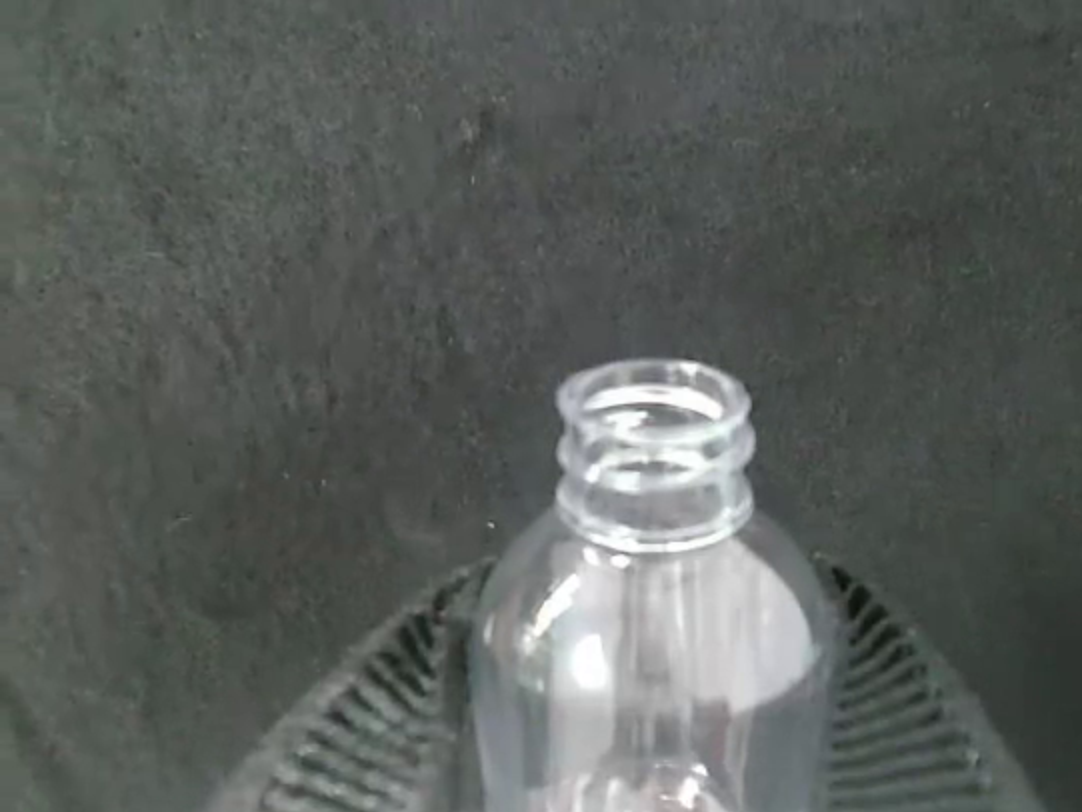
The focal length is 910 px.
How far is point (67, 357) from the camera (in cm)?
21.3
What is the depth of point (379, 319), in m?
0.211
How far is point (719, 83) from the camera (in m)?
0.206
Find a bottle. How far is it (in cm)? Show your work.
Position in the image: (651, 639)
Opposite edges: (471, 660), (827, 660)
Size in pixels = 827 − 471 = 356 px
Real size ≈ 4.3 cm
Distance = focal length × real size ÷ size in pixels = 910 × 4.3 ÷ 356 = 11.0 cm
